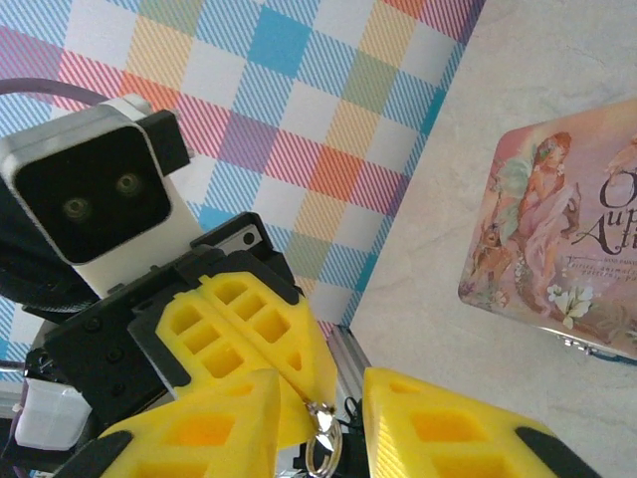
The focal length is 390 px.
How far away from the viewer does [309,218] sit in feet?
2.509

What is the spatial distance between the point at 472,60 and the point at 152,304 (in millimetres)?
662

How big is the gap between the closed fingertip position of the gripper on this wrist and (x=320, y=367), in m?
0.028

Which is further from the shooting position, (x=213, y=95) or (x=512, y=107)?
(x=213, y=95)

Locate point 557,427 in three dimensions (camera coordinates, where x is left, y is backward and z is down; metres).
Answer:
(-0.222, -0.353, 0.171)

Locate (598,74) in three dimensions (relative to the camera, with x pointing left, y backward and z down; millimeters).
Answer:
(-301, -410, -176)

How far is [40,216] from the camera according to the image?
4.85 inches

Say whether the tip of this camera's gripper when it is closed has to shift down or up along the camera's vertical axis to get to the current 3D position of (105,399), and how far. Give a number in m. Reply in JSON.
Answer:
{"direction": "down", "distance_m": 0.027}

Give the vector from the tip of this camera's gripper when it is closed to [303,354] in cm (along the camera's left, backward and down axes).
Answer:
(0.5, -2.7, 0.0)

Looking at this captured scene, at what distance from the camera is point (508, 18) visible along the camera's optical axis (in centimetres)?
57.6

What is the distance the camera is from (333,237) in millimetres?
790

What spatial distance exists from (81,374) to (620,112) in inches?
14.75

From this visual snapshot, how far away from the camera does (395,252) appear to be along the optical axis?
0.698 metres

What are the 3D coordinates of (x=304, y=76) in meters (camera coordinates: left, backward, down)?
(0.017, -0.680, -0.286)

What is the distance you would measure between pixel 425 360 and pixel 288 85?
1.643 feet

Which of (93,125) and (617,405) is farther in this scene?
(617,405)

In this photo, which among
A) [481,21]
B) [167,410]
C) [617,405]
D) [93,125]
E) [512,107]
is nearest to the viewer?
[167,410]

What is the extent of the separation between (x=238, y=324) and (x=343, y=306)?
73.1 cm

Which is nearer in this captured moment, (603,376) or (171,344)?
(171,344)

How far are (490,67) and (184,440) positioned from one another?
0.661m

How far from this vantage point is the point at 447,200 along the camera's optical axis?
0.599 meters

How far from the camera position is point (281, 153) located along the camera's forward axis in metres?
0.713

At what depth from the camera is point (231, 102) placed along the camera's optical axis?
0.666m

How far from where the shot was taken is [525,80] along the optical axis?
0.508m

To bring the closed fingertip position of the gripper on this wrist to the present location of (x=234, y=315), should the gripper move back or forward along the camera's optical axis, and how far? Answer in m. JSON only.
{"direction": "forward", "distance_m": 0.042}

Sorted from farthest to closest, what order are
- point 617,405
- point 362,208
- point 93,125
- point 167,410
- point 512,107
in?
1. point 362,208
2. point 512,107
3. point 617,405
4. point 93,125
5. point 167,410

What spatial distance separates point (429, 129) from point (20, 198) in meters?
0.750
